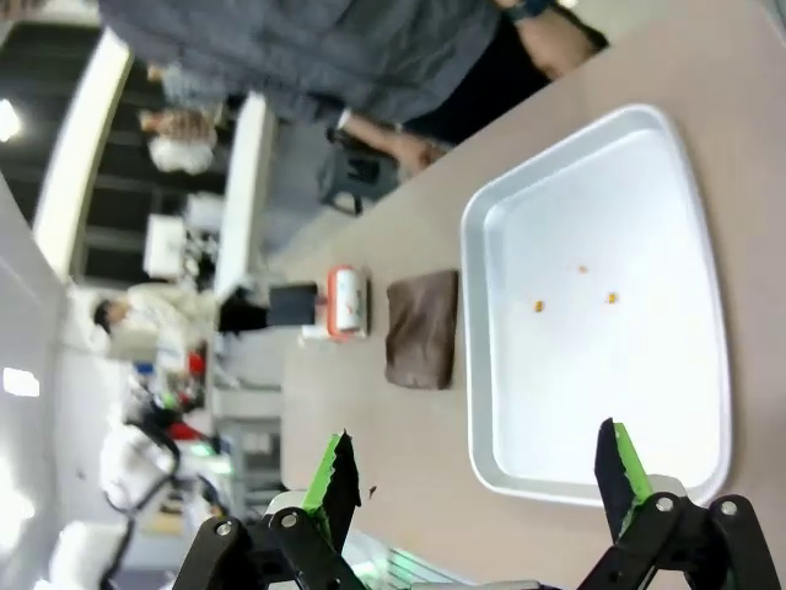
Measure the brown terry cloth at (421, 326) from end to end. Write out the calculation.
Actual size ~ 15.8 cm
Endpoints: (420, 387), (422, 275)
Size in pixels = sqrt((422 - 420)**2 + (387 - 275)**2) = 112 px
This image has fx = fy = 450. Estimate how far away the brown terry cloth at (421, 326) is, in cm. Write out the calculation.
Depth = focal length * actual size / size in pixels = 450 * 15.8 / 112 = 63.5 cm
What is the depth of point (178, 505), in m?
2.677
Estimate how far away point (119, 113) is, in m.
4.916
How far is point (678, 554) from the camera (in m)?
0.068
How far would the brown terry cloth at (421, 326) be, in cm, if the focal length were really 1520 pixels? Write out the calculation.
Depth = focal length * actual size / size in pixels = 1520 * 15.8 / 112 = 214.4 cm
